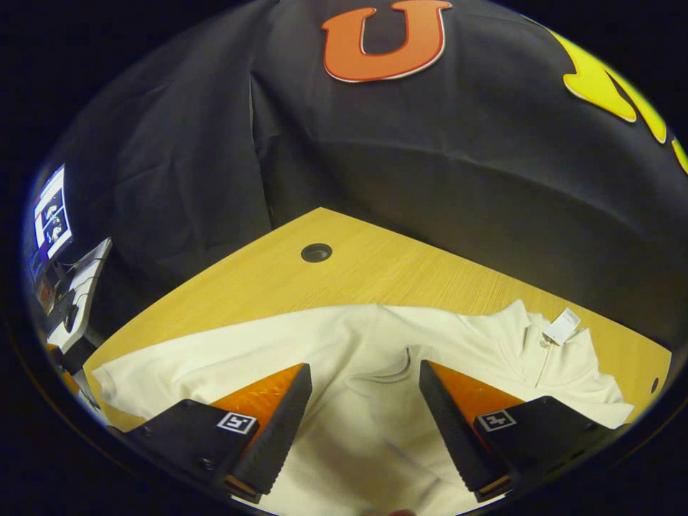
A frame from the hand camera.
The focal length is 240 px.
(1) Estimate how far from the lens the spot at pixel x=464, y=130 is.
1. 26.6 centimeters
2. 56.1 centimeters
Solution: 1. 26.6 centimeters
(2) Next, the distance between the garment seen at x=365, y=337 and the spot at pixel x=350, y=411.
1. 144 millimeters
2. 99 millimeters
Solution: 2. 99 millimeters
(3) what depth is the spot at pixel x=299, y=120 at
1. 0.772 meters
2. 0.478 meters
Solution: 2. 0.478 meters
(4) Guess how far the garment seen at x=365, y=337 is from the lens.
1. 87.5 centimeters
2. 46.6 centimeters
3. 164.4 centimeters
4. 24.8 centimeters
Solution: 4. 24.8 centimeters
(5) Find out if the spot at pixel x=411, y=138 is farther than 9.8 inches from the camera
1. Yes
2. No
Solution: 1. Yes
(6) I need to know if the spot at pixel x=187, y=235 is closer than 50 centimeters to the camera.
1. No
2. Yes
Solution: 1. No
